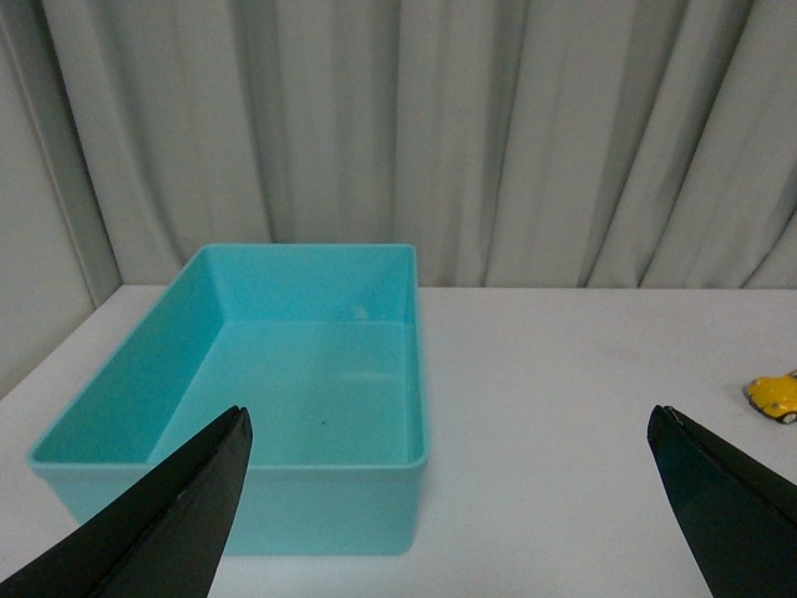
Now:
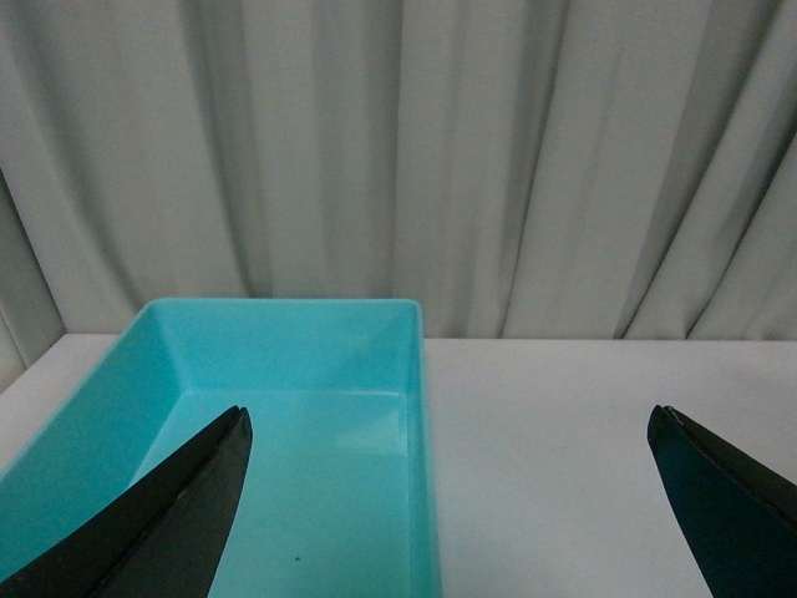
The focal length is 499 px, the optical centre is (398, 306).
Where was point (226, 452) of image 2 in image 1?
on the gripper
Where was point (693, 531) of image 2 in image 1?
on the gripper
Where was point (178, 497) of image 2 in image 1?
on the gripper
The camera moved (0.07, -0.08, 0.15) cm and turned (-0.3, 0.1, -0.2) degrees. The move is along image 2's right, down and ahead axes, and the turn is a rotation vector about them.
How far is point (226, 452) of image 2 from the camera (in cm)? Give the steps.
Match in image 1: it moves with the camera, so can't triangulate
Depth ~ 8.7 cm
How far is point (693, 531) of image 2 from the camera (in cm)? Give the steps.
Match in image 1: it moves with the camera, so can't triangulate
Depth ~ 8.8 cm
